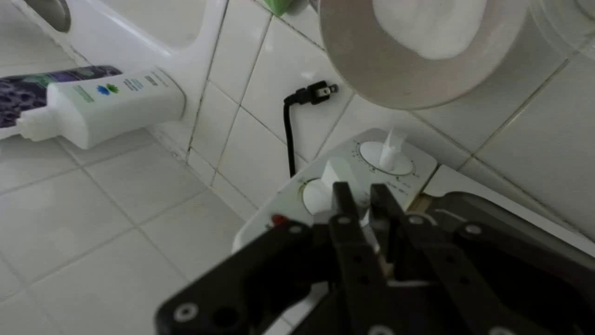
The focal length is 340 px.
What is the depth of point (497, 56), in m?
0.195
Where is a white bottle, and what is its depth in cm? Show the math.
Pixel: (102, 107)
Edges: (88, 80), (98, 143)
Apparent span = √((98 - 88)² + (143 - 80)²) = 64 px
Actual span ≈ 7.1 cm
Distance from the camera = focal length · actual span / apparent span = 340 · 7.1 / 64 = 37.7 cm
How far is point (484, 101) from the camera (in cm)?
25.6
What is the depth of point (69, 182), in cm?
40.4
